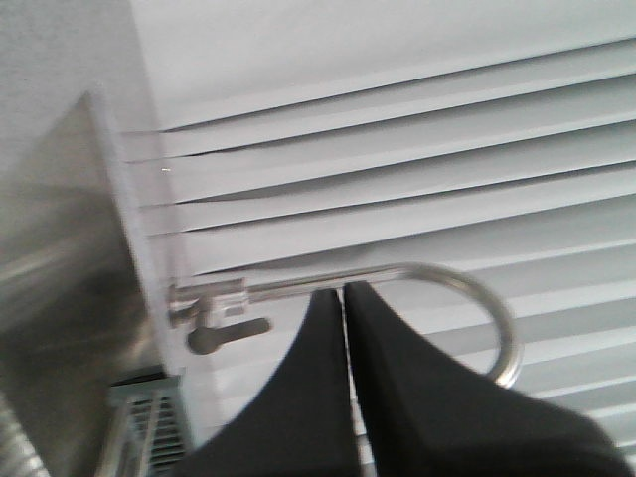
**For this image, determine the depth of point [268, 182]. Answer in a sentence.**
From the viewpoint of this photo, point [268, 182] is 0.687 m away.

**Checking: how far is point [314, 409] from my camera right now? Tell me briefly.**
By my estimate, point [314, 409] is 0.064 m from the camera.

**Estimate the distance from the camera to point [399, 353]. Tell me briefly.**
The distance from the camera to point [399, 353] is 0.081 m.

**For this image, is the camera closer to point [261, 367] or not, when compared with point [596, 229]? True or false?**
false

